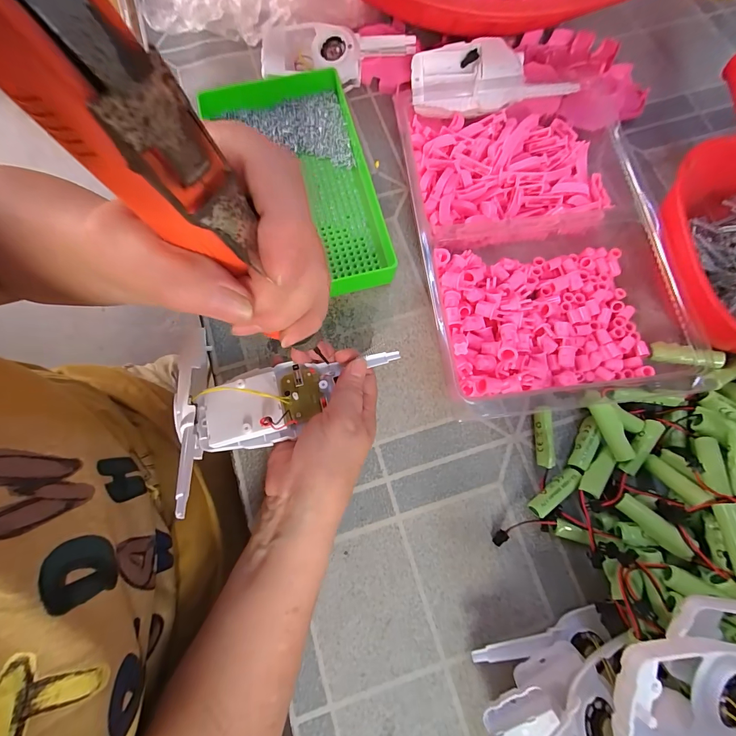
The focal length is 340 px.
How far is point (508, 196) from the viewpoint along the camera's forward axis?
34.0 cm

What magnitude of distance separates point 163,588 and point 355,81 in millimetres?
517

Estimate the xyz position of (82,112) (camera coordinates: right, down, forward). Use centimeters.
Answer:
(-6.5, -5.8, 7.9)

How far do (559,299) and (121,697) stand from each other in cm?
41.7

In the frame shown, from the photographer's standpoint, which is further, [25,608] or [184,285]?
[25,608]

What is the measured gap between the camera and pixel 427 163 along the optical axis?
331 millimetres

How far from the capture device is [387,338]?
330 mm

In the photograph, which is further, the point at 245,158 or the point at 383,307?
the point at 383,307

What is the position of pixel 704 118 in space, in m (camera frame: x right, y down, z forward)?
(0.387, -0.287, 0.396)

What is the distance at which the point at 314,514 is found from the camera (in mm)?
228

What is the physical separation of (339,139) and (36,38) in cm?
35.3

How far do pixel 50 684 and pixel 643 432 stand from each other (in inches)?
16.04

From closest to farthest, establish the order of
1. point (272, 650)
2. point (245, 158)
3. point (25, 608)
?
1. point (245, 158)
2. point (25, 608)
3. point (272, 650)

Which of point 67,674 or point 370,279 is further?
point 370,279

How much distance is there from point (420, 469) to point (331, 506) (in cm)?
9.7

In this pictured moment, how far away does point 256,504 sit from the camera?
0.290 metres

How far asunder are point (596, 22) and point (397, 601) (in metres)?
0.679

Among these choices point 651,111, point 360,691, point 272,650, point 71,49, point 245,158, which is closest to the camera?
point 71,49

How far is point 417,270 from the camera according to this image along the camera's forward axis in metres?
0.349

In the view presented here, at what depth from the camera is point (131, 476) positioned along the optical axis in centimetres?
24.5

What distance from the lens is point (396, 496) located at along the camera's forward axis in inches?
11.52

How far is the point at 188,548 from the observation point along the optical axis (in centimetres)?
28.3

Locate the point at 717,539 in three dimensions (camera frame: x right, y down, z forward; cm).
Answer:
(24.8, 12.1, 24.4)
